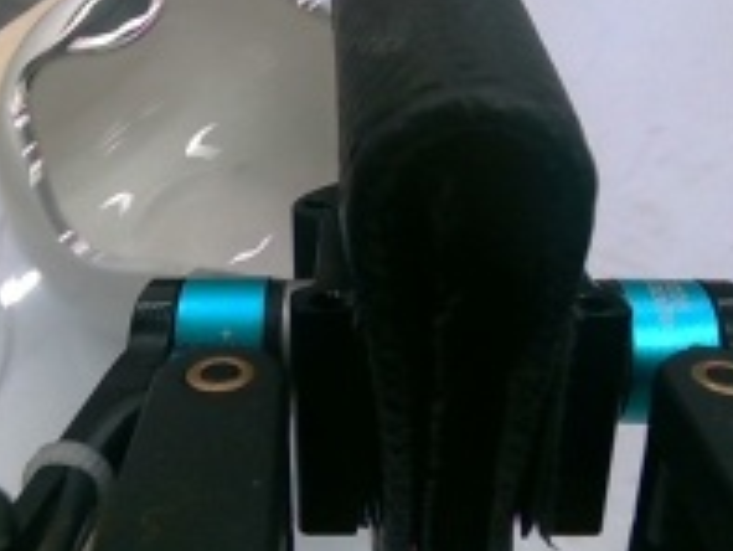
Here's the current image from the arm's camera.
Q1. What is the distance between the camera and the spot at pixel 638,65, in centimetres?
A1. Approximately 41.3 cm.

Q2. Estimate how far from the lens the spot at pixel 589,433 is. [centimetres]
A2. Approximately 9.0 cm.

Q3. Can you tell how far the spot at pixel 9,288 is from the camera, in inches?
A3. Approximately 12.2 in.

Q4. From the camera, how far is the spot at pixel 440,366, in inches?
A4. Approximately 3.0 in.

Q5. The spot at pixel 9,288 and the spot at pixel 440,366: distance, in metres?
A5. Approximately 0.277 m.

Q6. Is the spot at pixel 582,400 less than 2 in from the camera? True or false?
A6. False.

